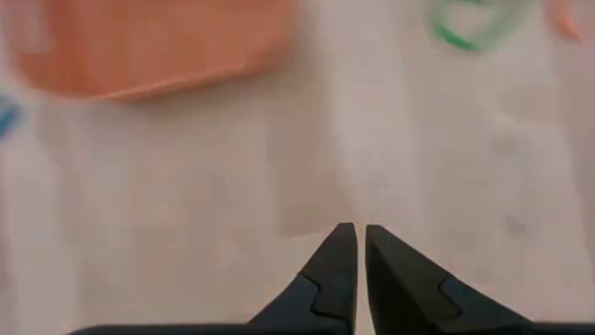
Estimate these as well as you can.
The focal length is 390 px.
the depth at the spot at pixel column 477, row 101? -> Around 0.240 metres.
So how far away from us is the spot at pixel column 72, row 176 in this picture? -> Around 0.273 metres.
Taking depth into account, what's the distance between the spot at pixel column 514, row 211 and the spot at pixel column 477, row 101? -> Around 0.072 metres.
